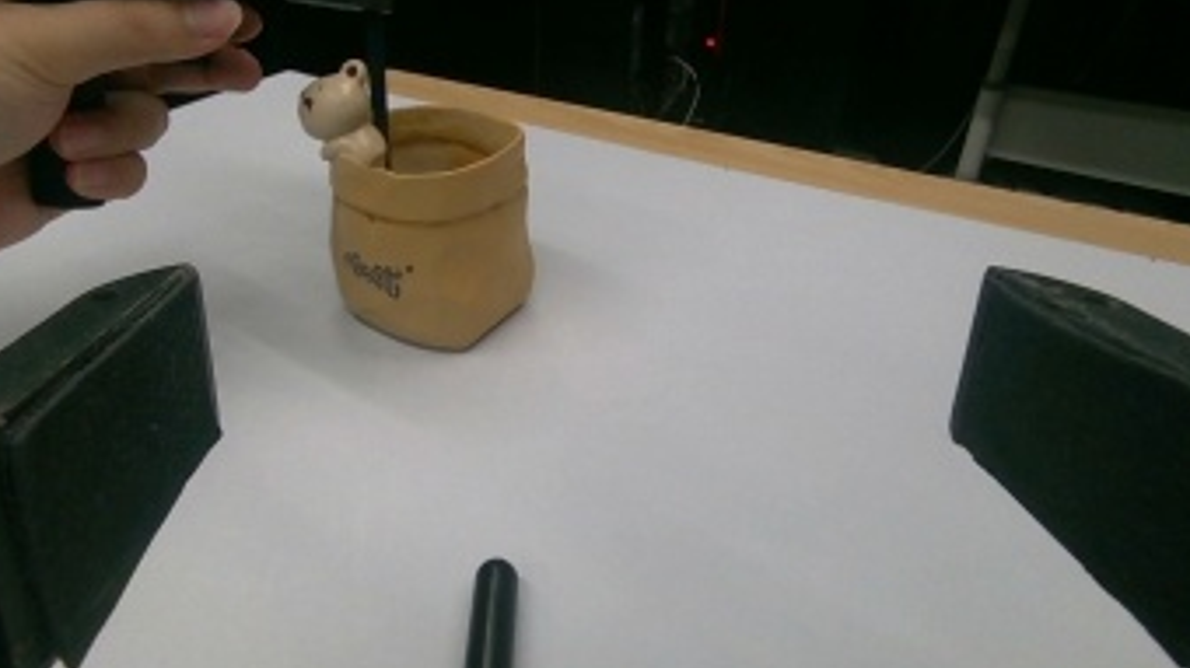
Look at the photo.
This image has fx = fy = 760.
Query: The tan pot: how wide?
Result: 0.075 meters.
